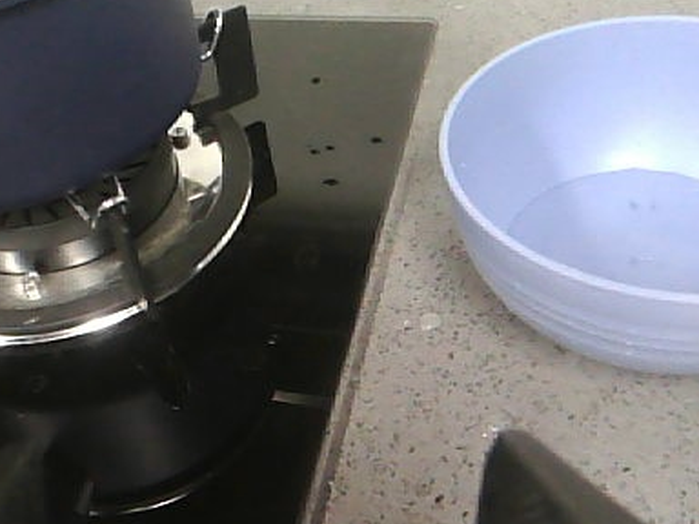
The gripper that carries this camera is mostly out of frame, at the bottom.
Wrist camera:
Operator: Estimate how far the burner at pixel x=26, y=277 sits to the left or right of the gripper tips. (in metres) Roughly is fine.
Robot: Left by 0.10 m
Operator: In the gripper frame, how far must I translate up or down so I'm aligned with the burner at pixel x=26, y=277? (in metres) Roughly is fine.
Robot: Down by 0.07 m
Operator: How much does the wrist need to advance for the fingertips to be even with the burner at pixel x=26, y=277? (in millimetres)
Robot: Approx. 250 mm
